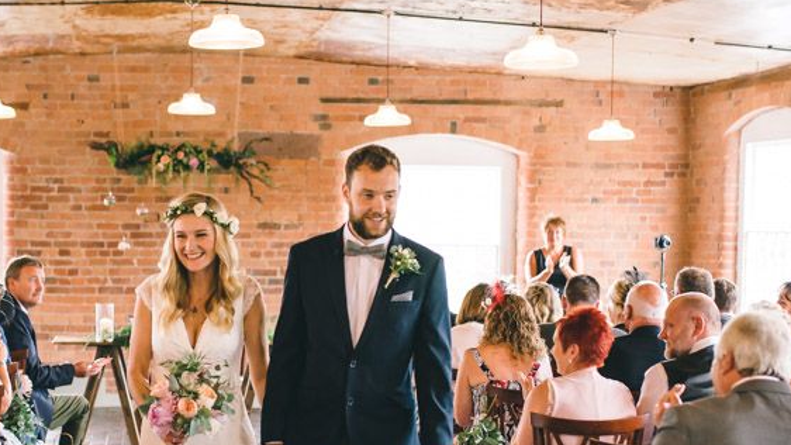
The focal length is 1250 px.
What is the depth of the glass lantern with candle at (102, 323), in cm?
903.1
